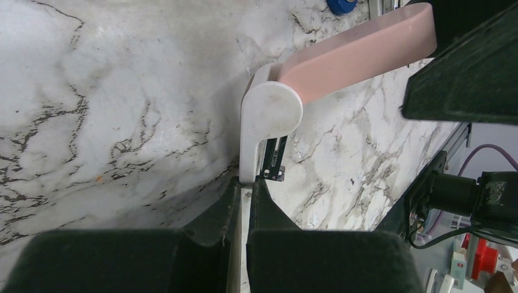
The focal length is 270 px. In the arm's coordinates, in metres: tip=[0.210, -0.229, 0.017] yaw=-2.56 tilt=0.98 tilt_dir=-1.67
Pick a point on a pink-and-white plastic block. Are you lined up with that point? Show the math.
Pink-and-white plastic block: pixel (354, 55)
Going straight down, the gripper lands at: (238, 179)
Gap right in the picture ≈ 0.000 m
Gap up in the picture ≈ 0.062 m
Picture right, in the arm's axes = (cos(yaw), sin(yaw)) = (cos(-2.56), sin(-2.56)) = (-0.836, -0.549)
Picture up, in the arm's axes = (-sin(yaw), cos(yaw)) = (0.549, -0.836)
Move = gap right × picture right + gap up × picture up = 0.000 × (-0.836, -0.549) + 0.062 × (0.549, -0.836) = (0.034, -0.052) m
New position = tip + move = (0.210, -0.229) + (0.034, -0.052) = (0.244, -0.281) m
Distance to move = √(0.034² + (-0.052)²) = 0.062 m
Lined up (within 0.02 m)? 0.062 ≥ 0.02, so no
